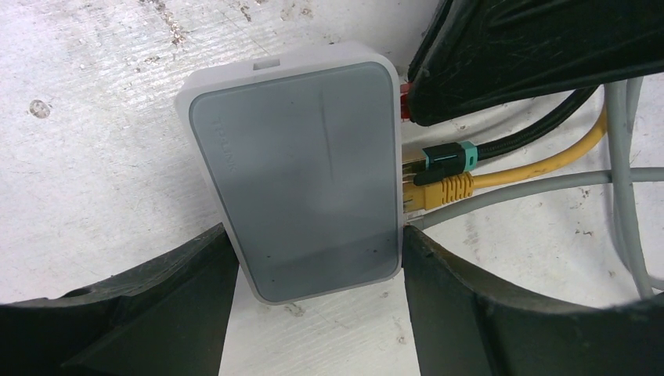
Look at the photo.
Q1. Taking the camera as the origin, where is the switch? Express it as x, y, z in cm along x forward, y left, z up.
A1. (11.9, 1.0, 0.7)

